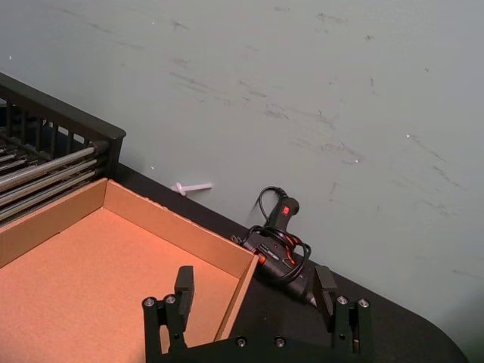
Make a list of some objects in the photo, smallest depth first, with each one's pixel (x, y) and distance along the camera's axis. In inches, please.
- cardboard box: [77, 271], 10.7 in
- black heat gun: [283, 257], 13.5 in
- black metal rack: [50, 147], 15.4 in
- white plastic screw: [182, 190], 17.4 in

